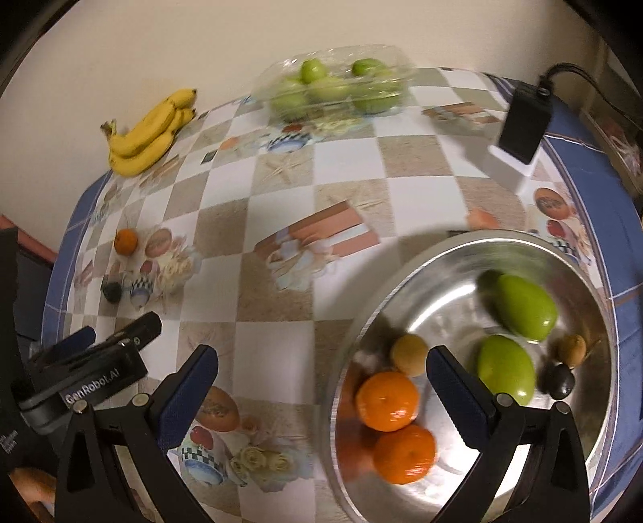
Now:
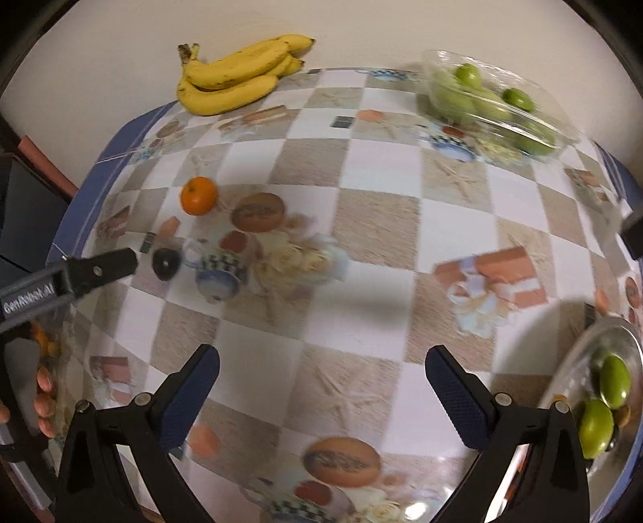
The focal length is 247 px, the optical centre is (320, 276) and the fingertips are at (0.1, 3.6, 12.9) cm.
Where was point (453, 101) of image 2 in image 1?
[283, 105]
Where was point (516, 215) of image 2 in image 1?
[341, 176]
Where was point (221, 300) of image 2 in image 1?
[142, 307]
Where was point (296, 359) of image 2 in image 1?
[178, 333]
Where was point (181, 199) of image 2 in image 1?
[115, 247]
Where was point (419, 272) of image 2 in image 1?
[245, 253]
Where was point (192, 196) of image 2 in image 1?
[120, 244]
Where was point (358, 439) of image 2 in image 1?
[217, 387]
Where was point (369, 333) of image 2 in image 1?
[215, 305]
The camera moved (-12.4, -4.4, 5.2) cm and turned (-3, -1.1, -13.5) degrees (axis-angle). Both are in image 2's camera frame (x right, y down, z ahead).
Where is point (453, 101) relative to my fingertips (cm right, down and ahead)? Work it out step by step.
Match in image 1: (283, 105)
Lens distortion: too large to triangulate
Depth ≈ 17.4 cm
Right of the camera ≈ 13.3 cm
Down from the camera ≈ -17.5 cm
From the fingertips = (right, down, depth) - fingertips = (13.3, -17.5, 17.4) - (0.1, 3.6, 12.9) = (13.2, -21.1, 4.5) cm
If I closed now, would that point be between the fingertips? no
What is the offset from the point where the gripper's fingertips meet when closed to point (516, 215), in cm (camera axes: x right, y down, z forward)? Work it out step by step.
Match in image 1: (341, 176)
Lens distortion: too large to triangulate
Depth ≈ 15.9 cm
Right of the camera ≈ 17.0 cm
Down from the camera ≈ -5.3 cm
From the fingertips = (right, down, depth) - fingertips = (17.0, -5.3, 15.9) - (0.1, 3.6, 12.9) = (16.9, -8.9, 3.0) cm
If I closed now, would that point be between the fingertips? no
